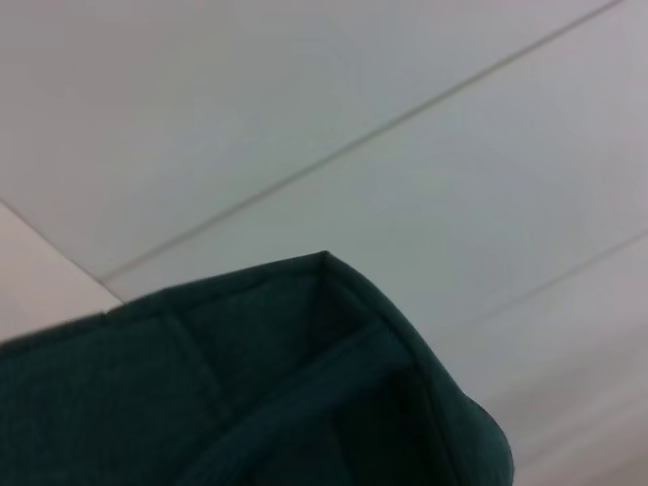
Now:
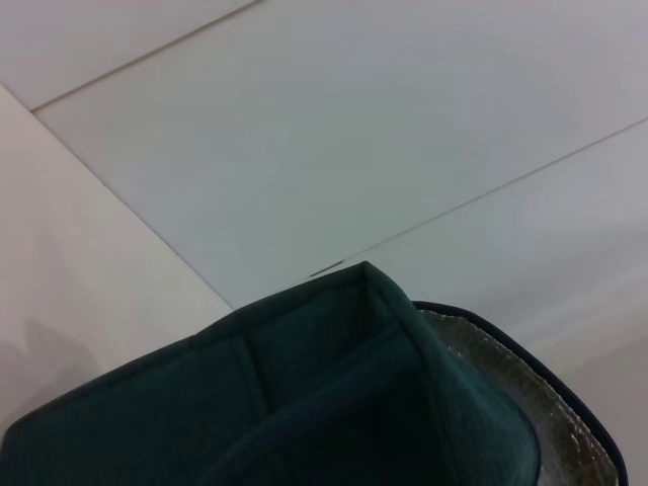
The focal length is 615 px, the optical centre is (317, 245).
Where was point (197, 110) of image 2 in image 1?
[234, 266]
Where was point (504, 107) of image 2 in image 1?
[505, 236]
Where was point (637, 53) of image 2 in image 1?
[622, 180]
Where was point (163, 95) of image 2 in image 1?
[205, 257]
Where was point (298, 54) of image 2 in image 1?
[315, 214]
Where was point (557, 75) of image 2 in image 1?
[549, 205]
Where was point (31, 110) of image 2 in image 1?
[98, 280]
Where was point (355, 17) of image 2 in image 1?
[361, 183]
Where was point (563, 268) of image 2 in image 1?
[593, 368]
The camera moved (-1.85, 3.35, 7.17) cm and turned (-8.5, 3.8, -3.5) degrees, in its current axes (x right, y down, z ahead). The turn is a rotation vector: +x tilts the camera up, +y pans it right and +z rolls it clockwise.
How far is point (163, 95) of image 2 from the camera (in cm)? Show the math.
In image 1: (205, 257)
Lens distortion: small
Without the rotation = (205, 257) rotated by (8.5, -3.8, 3.5) degrees = (163, 157)
Disparity in y = 157 - 95 = 62 px
Pixels from centre = 157 - 245 = -88 px
Depth = (focal length * move down - pixels from centre * move ahead) / disparity = (615 * 3.35 - (-88) * 7.17) / 62 = (2060.25 - (-630.96)) / 62 = 2691.21 / 62 = 43.4 cm
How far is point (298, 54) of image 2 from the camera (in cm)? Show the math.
In image 1: (315, 214)
Lens distortion: small
Without the rotation = (315, 214) rotated by (8.5, -3.8, 3.5) degrees = (278, 120)
Disparity in y = 120 - 54 = 66 px
Pixels from centre = 120 - 245 = -125 px
Depth = (focal length * move down - pixels from centre * move ahead) / disparity = (615 * 3.35 - (-125) * 7.17) / 66 = (2060.25 - (-896.25)) / 66 = 2956.5 / 66 = 44.8 cm
